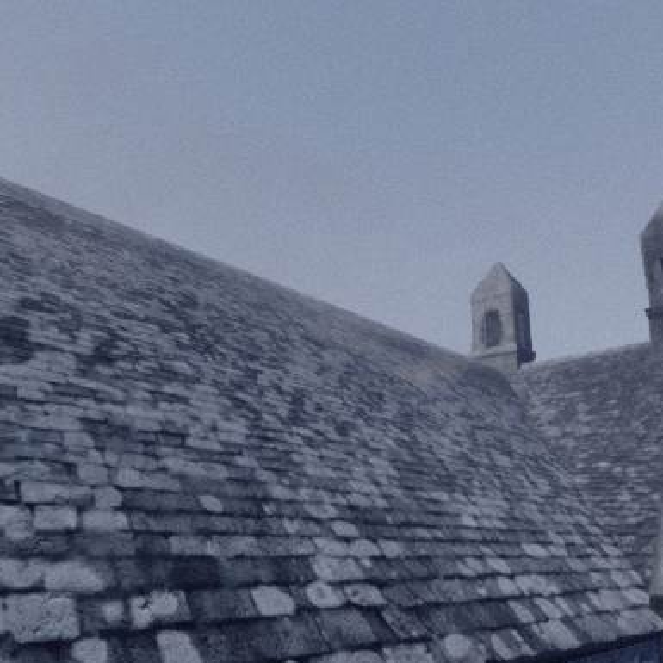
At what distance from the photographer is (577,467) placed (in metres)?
12.0

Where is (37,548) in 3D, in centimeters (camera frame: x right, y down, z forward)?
(-188, 139, 362)

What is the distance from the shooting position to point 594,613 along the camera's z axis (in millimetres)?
6869

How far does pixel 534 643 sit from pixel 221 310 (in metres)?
6.64

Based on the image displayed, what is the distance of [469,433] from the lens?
1060cm

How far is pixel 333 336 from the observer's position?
11798 mm

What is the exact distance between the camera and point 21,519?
12.3 ft

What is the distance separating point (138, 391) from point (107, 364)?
527 mm

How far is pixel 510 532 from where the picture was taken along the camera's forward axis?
765 cm

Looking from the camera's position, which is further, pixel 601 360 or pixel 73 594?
pixel 601 360

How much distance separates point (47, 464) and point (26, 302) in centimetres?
283

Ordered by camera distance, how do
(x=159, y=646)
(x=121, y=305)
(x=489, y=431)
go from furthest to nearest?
(x=489, y=431) > (x=121, y=305) > (x=159, y=646)

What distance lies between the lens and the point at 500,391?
1548cm

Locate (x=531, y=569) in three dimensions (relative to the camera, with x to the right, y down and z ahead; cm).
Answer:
(255, 303, 704)

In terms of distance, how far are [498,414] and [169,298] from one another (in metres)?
8.23

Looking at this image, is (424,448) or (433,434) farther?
(433,434)

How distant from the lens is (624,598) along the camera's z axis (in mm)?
7758

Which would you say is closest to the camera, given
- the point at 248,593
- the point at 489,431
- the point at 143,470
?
the point at 248,593

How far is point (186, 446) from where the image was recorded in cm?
541

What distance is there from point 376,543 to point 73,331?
4.06 meters

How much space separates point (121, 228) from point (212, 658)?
8646mm

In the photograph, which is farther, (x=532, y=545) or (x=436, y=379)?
(x=436, y=379)

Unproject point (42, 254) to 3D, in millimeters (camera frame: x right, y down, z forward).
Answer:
(-4110, -1103, 7920)
